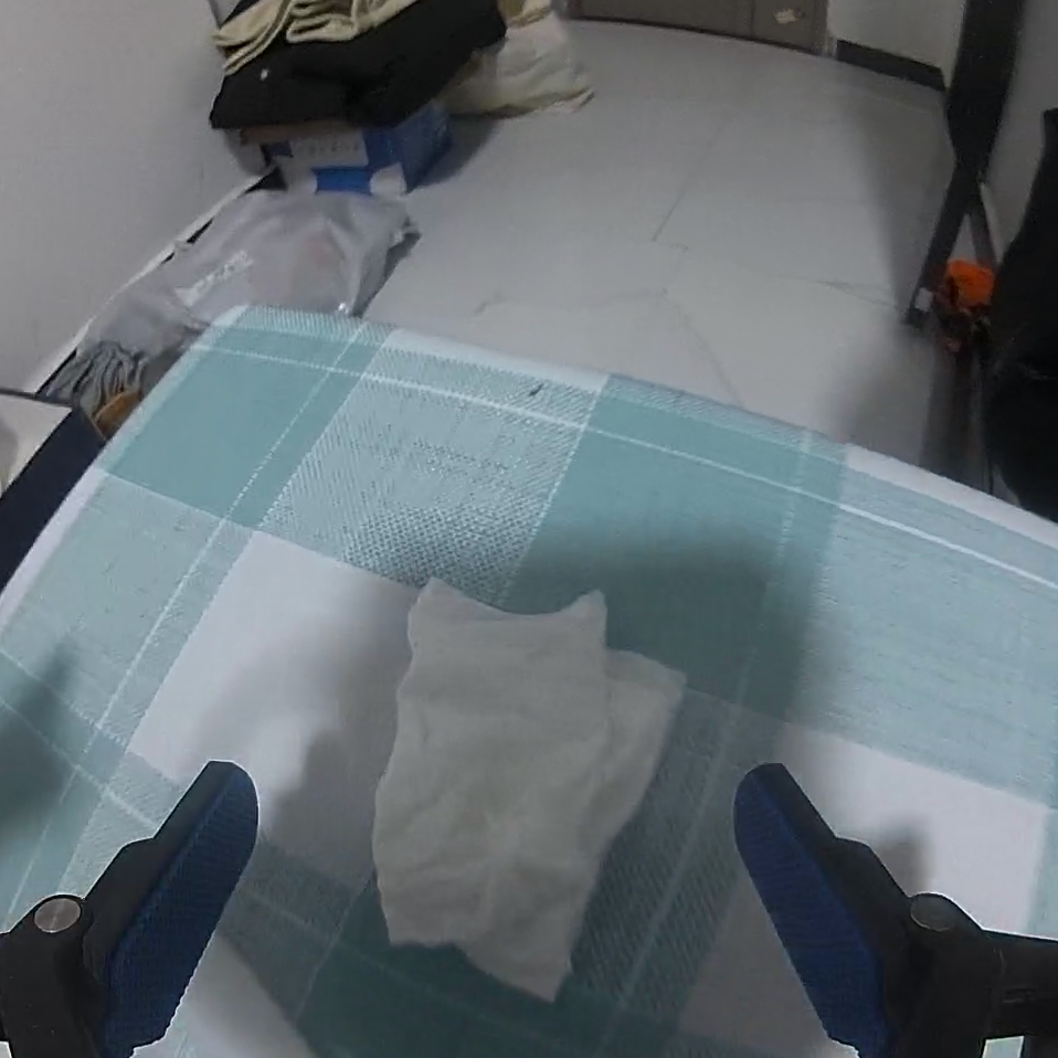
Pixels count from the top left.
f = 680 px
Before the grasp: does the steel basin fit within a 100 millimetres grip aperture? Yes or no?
no steel basin in this image

